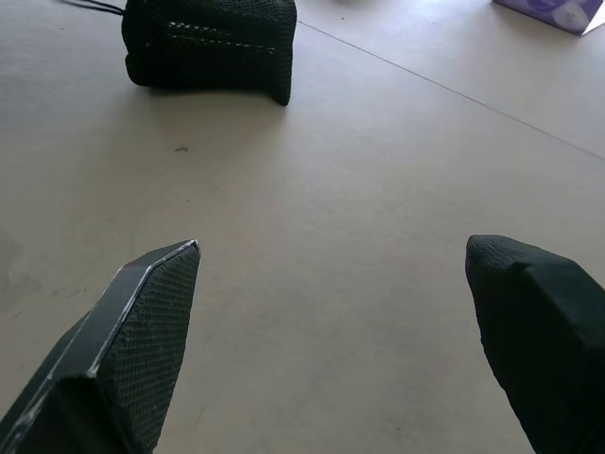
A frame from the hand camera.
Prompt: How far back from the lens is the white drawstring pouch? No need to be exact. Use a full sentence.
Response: I can't see the white drawstring pouch here.

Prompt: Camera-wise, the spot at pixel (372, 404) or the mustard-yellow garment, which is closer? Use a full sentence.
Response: I can't answer that: there isn't a mustard-yellow garment in the photo.

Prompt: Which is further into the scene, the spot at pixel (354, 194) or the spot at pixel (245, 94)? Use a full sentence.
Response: Of the spot at pixel (354, 194) and the spot at pixel (245, 94), the one sitting further away is the spot at pixel (245, 94).

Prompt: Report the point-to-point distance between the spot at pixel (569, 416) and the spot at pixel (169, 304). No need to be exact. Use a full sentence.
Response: The distance of the spot at pixel (569, 416) from the spot at pixel (169, 304) is about 74 mm.

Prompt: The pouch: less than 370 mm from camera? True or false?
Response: true

